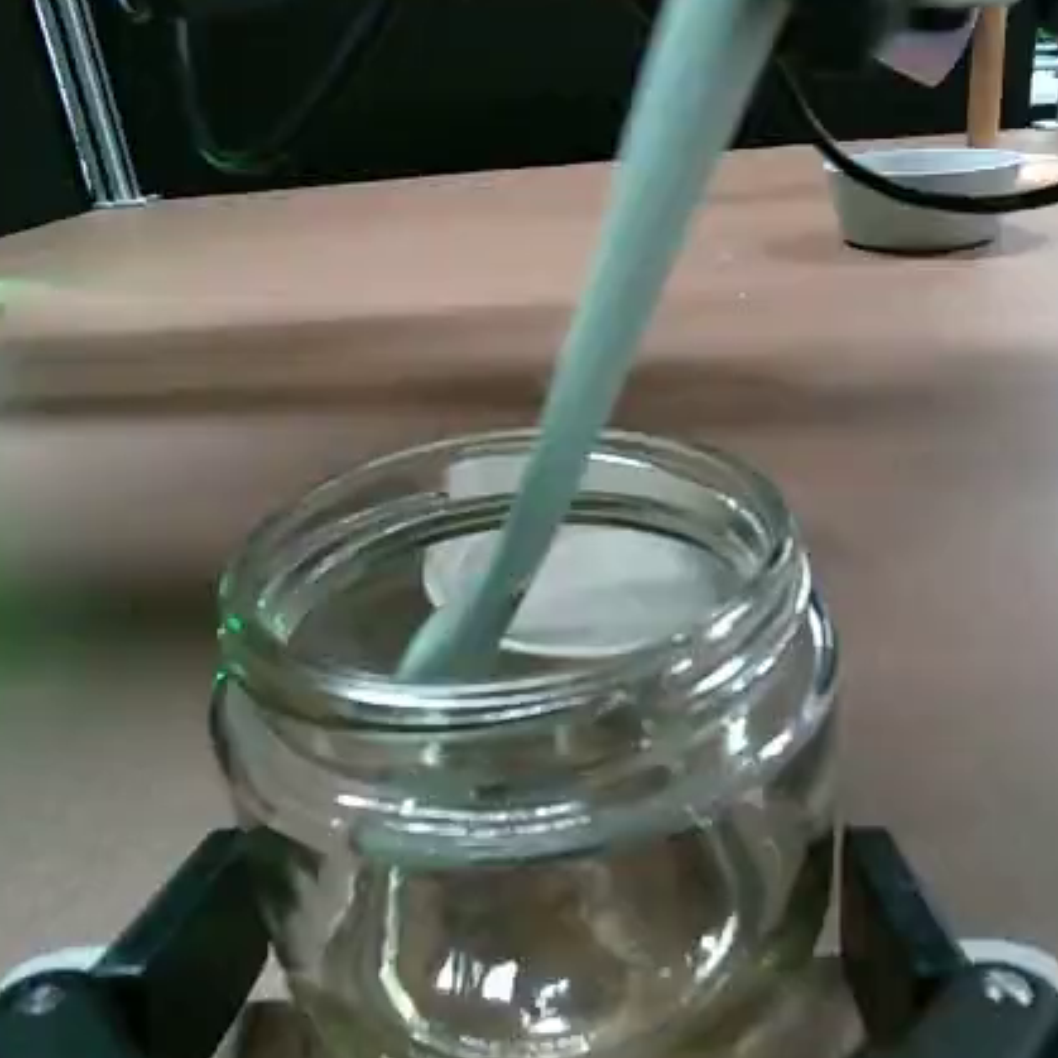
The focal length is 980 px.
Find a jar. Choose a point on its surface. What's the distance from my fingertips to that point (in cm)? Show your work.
Where the fingertips would meet: at (560, 839), depth ≈ 15.6 cm
Jar: at (546, 869), depth ≈ 11.0 cm
Ahead = object depth - fingertip depth = 11.0 - 15.6 = -4.6 cm
Right of the fingertips ≈ 0.1 cm
Down from the fingertips ≈ -1.2 cm
Straight-line distance = sqrt(ahead^2 + right^2 + down^2) = sqrt((-4.6)^2 + 0.1^2 + (-1.2)^2) = 4.8 cm
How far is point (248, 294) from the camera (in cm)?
64.1
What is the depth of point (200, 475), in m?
0.35
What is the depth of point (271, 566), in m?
0.14
